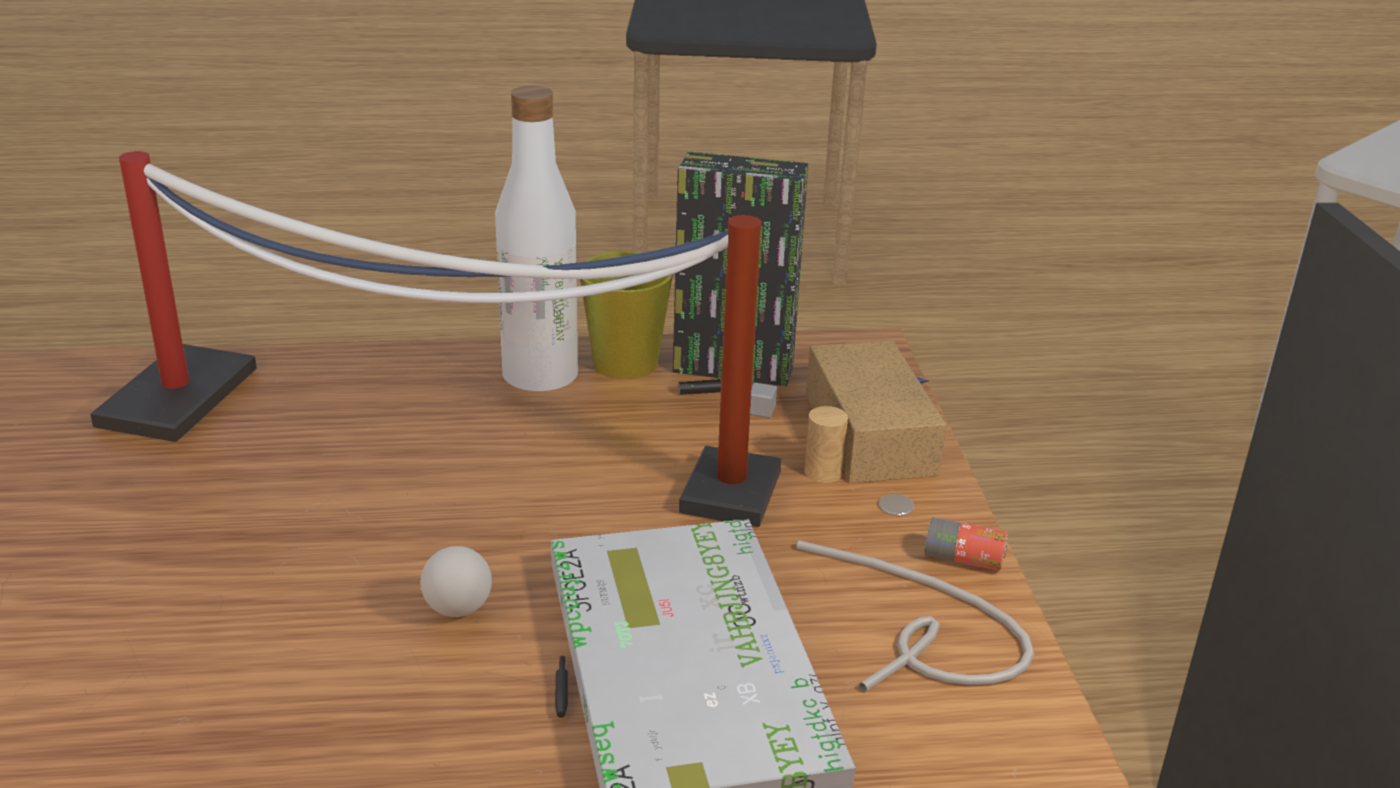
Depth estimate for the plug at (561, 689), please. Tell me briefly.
Approximately 80.1 cm.
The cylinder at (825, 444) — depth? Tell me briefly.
Close to 98.7 cm.
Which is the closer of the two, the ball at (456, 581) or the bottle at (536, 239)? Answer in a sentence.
The ball is nearer.
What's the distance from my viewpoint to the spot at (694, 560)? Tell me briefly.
Somewhere near 88.8 cm.
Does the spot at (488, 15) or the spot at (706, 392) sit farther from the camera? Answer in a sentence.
The spot at (488, 15) is more distant.
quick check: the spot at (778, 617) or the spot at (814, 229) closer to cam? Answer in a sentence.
That would be the spot at (778, 617).
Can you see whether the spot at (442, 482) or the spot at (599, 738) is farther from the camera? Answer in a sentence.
It's the spot at (442, 482).
